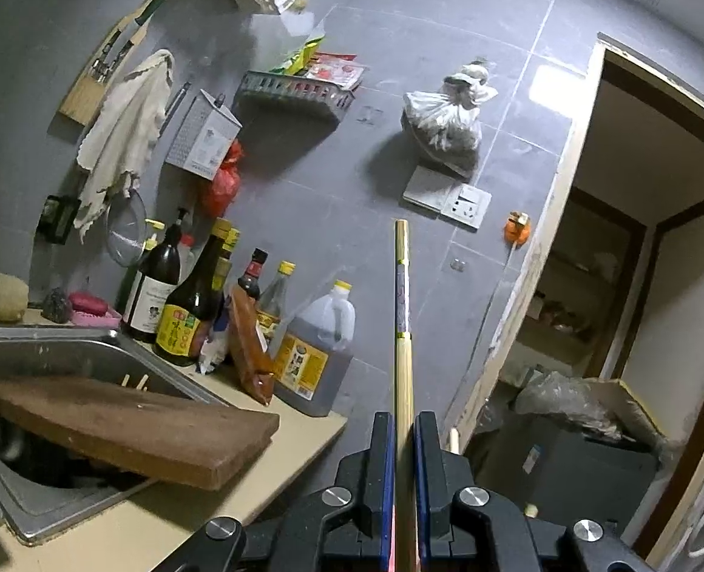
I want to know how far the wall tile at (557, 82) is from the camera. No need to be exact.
737mm.
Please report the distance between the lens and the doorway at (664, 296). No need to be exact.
1346mm.
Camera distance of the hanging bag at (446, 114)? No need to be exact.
686mm.
